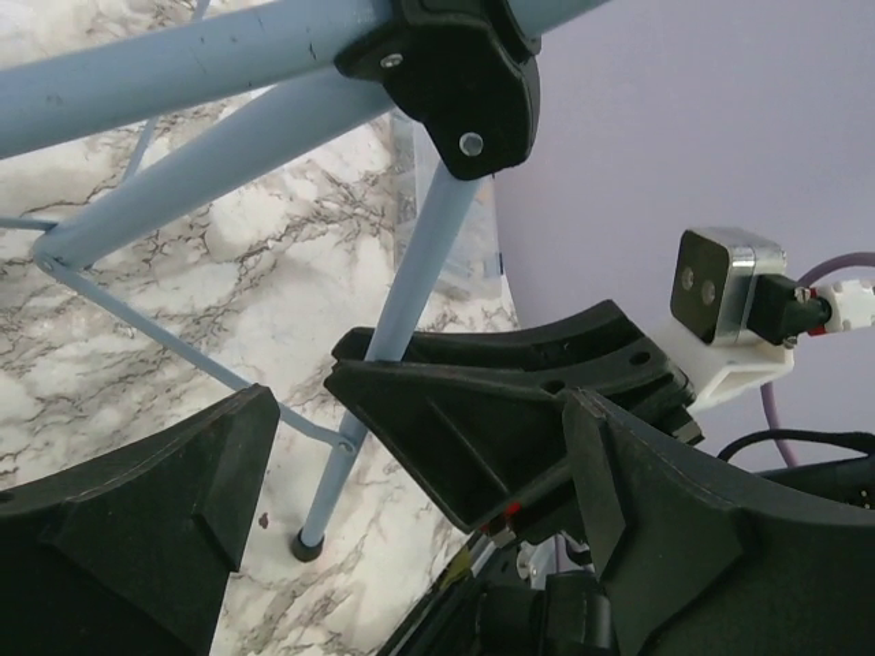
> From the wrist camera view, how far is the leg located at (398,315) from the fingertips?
About 4.5 centimeters.
